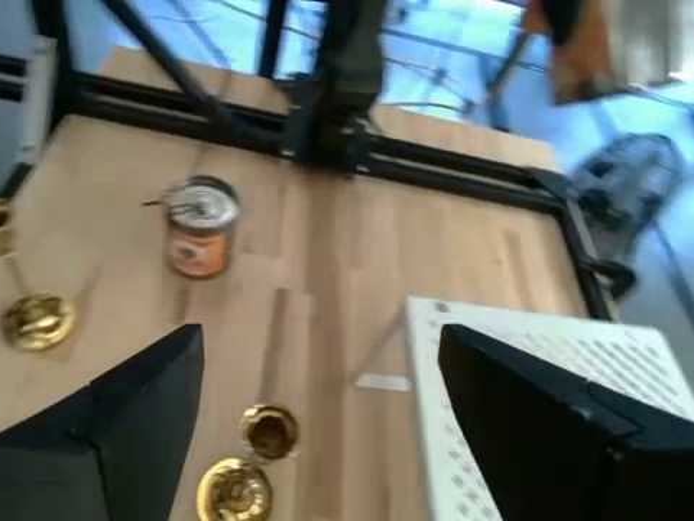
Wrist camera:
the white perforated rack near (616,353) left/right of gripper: right
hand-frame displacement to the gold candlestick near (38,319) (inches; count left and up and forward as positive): (+10, -6, +12)
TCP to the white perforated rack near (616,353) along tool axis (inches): 9
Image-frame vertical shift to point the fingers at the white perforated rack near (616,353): down
